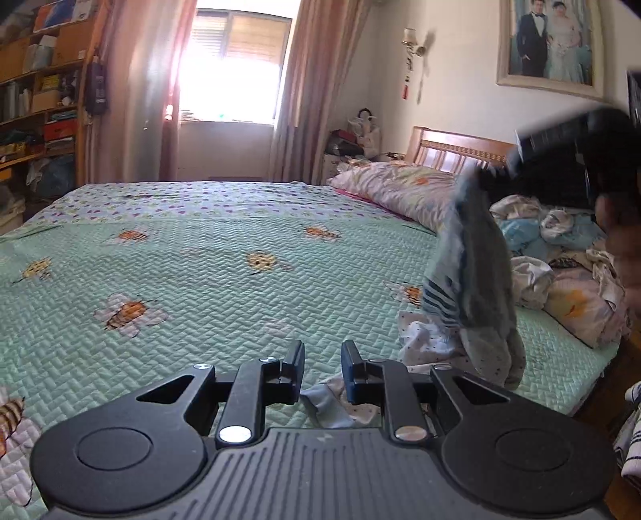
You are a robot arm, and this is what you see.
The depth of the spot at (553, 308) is 64 centimetres.
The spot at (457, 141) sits 162 centimetres from the camera.
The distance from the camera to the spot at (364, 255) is 85 centimetres.
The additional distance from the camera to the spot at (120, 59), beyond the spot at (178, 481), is 140 centimetres.
